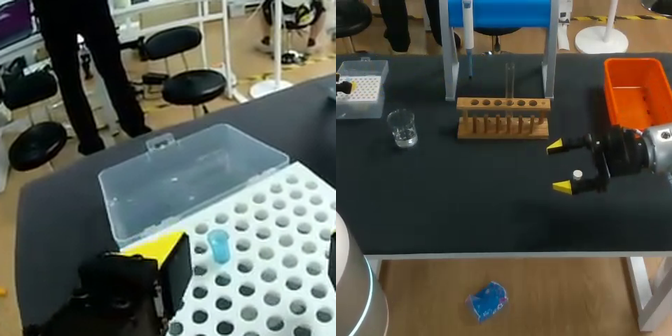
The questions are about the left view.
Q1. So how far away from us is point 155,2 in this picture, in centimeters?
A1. 139.3 centimeters

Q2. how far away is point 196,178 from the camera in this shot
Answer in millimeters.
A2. 257 millimeters

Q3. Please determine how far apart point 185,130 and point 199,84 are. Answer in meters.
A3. 1.038 meters

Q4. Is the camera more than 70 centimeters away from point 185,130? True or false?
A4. false

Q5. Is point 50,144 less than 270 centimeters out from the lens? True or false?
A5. true

